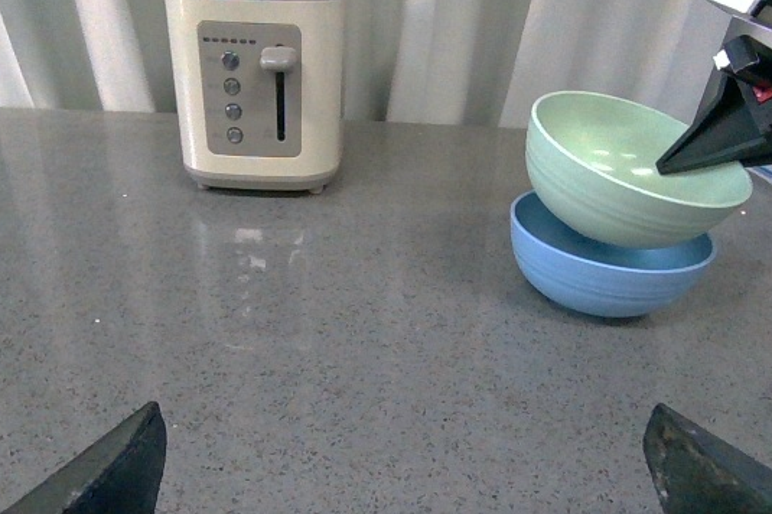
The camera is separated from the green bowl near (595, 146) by 42.9 cm.
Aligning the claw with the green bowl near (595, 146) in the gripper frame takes 17.8 cm right and 4.4 cm down.
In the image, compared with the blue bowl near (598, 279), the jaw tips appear lower.
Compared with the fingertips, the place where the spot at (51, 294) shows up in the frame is higher.
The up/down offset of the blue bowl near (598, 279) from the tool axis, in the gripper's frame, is 9.2 cm down.
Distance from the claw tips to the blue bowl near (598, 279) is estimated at 28.8 cm.
